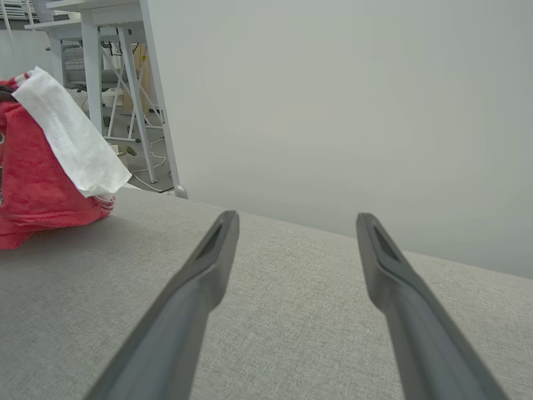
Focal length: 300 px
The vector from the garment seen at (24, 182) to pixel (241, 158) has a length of 17in.
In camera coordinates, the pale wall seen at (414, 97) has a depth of 18in.
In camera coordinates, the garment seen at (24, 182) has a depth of 12in.
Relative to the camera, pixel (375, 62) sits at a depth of 18in.
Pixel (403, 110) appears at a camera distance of 18in.
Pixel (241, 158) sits 28in from the camera.
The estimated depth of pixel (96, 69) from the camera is 43in.
